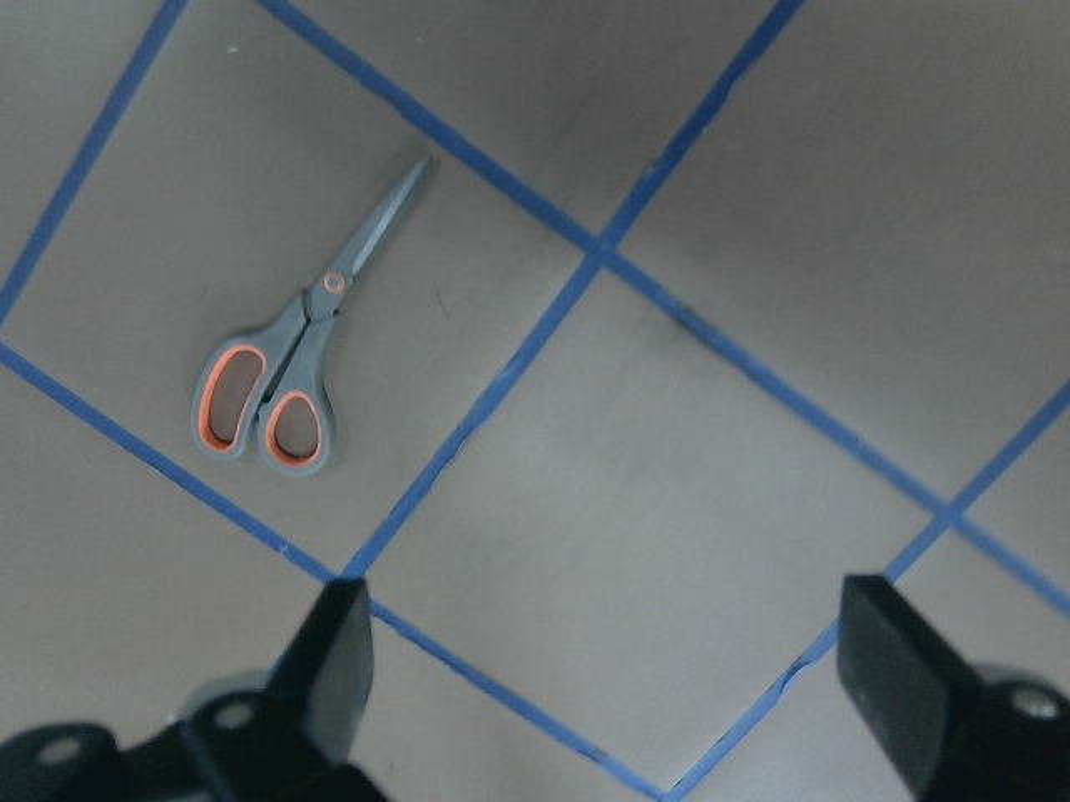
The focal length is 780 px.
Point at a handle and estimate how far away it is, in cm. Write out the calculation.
Pixel: (298, 393)
Endpoints: (294, 475), (298, 345)
Span in the image = √((298 − 294)² + (475 − 345)²) = 130 px
True span ≈ 7.2 cm
Distance = focal length × true span ÷ span in the image = 780 × 7.2 ÷ 130 = 43.2 cm
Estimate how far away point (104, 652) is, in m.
0.466
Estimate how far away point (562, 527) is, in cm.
43.0
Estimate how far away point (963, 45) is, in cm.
36.4
